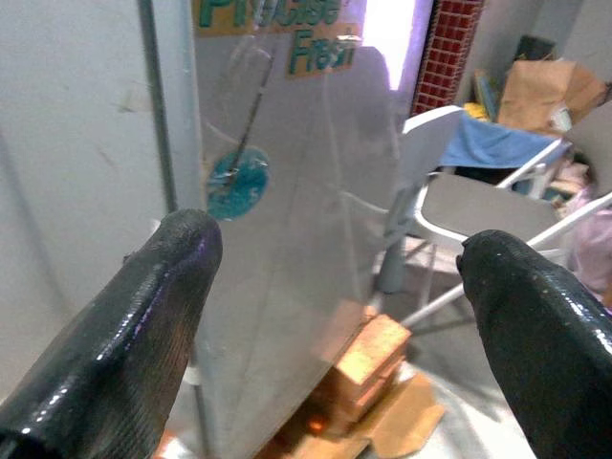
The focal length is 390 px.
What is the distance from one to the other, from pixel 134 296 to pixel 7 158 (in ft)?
2.398

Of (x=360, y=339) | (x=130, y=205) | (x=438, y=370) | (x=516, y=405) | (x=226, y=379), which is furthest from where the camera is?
(x=438, y=370)

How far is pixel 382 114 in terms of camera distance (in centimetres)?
54.0

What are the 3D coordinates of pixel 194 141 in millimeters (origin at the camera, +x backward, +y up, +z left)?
(-284, 63, 81)

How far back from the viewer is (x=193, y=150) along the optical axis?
287mm

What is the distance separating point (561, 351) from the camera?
0.215 ft

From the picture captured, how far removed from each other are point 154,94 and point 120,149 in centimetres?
7.8

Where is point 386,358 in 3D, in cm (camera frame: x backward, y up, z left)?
(-83.6, -28.4, -17.7)

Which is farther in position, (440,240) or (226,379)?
(440,240)

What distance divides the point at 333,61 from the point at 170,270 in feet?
1.174

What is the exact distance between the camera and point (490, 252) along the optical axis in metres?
0.091

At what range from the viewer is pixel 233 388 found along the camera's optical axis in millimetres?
481

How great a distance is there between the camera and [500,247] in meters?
0.090

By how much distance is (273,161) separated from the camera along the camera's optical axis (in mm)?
362

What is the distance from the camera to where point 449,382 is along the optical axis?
1.010 meters

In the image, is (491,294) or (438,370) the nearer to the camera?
(491,294)

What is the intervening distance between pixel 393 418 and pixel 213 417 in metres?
0.511

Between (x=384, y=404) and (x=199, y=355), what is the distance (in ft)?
1.985

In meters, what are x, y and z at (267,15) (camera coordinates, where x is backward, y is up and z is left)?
(-0.286, 0.158, 0.028)

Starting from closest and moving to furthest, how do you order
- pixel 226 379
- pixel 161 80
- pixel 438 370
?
pixel 161 80 < pixel 226 379 < pixel 438 370

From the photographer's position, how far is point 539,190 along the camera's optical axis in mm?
1150

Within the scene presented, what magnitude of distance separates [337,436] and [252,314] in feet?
1.839

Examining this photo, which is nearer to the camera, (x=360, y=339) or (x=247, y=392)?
(x=247, y=392)
